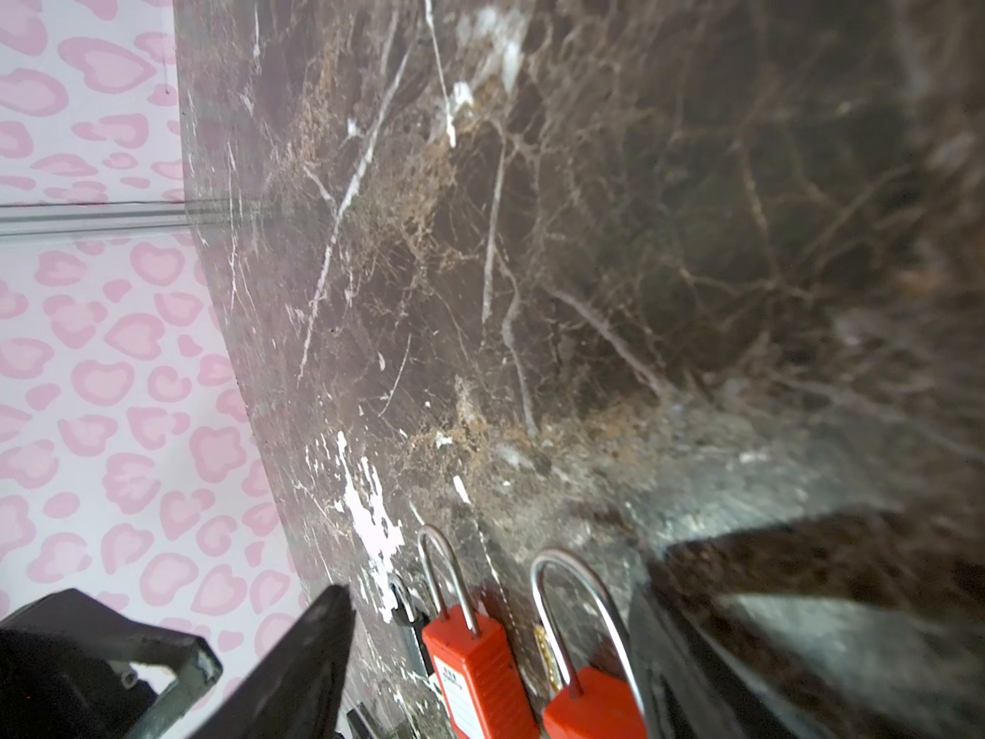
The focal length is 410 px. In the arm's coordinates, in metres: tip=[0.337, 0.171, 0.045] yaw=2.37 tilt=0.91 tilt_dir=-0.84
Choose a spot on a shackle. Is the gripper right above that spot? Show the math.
Shackle: pixel (561, 558)
Going straight down, the gripper lands at: (583, 533)
Error right in the picture ~ -0.006 m
Error up in the picture ~ -0.013 m
Picture right, in the arm's axes = (cos(yaw), sin(yaw)) = (cos(2.37), sin(2.37)) = (-0.717, 0.697)
Picture up, in the arm's axes = (-sin(yaw), cos(yaw)) = (-0.697, -0.717)
Move = error right * picture right + error up * picture up = -0.006 * (-0.717, 0.697) + (-0.013) * (-0.697, -0.717) = (0.013, 0.005) m
New position = tip + move = (0.337, 0.171) + (0.013, 0.005) = (0.350, 0.176) m
Length of the move = sqrt(0.013**2 + 0.005**2) = 0.014 m
Lined up (within 0.02 m)? 0.014 < 0.02, so yes
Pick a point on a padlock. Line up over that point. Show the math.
Padlock: pixel (487, 706)
Going straight down, the gripper lands at: (583, 533)
Error right in the picture ~ -0.021 m
Error up in the picture ~ -0.083 m
Picture right, in the arm's axes = (cos(yaw), sin(yaw)) = (cos(2.37), sin(2.37)) = (-0.717, 0.697)
Picture up, in the arm's axes = (-sin(yaw), cos(yaw)) = (-0.697, -0.717)
Move = error right * picture right + error up * picture up = -0.021 * (-0.717, 0.697) + (-0.083) * (-0.697, -0.717) = (0.073, 0.045) m
New position = tip + move = (0.337, 0.171) + (0.073, 0.045) = (0.410, 0.216) m
Length of the move = sqrt(0.073**2 + 0.045**2) = 0.086 m
Lined up to begin with (within 0.02 m)? 0.086 >= 0.02, so no
